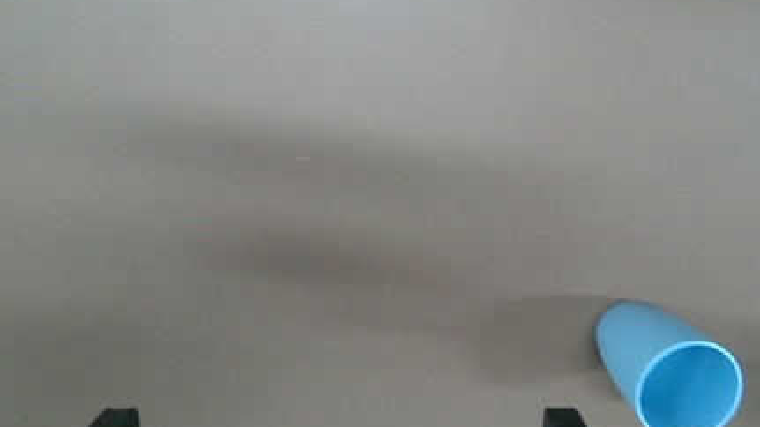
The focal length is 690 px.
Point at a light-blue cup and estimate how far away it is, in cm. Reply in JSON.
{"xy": [681, 382], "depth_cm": 53.2}
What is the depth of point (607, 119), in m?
0.540
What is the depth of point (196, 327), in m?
0.544
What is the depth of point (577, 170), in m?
0.547
